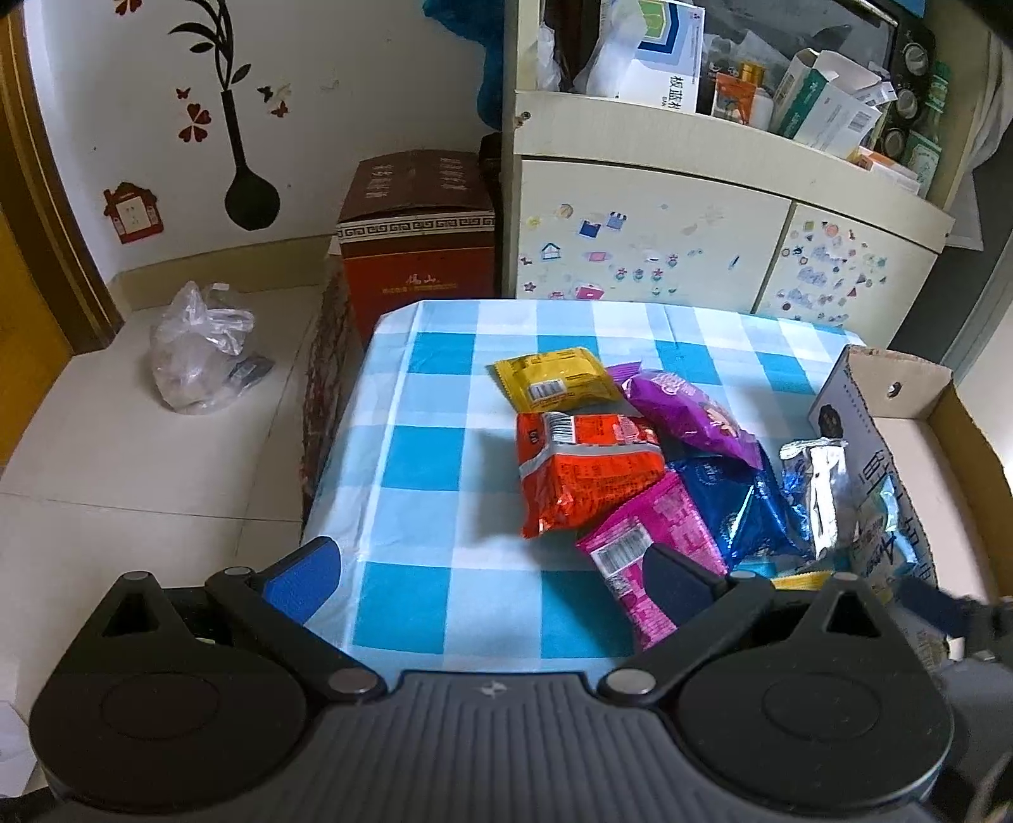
How wide does the hand have to open to take the red snack packet near (585,464)? Answer: 87 mm
Can you see whether the pink snack packet near (663,513) or the plastic bag near (202,370) is farther from the camera? Answer: The plastic bag
Who's closer to the camera, the yellow packet near (557,381) or the cardboard box near (416,221)? Answer: The yellow packet
So how far away from us is the red snack packet near (585,464) in this picture? Answer: 271 mm
